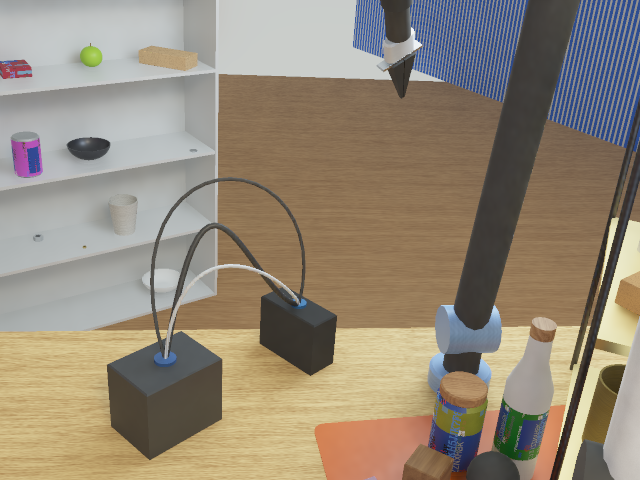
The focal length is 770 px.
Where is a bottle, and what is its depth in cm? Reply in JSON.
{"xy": [527, 401], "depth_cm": 95.8}
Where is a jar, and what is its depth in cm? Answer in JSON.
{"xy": [459, 418], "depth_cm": 98.2}
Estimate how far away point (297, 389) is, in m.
1.17
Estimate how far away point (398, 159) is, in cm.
391.3
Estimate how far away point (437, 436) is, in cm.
101.3
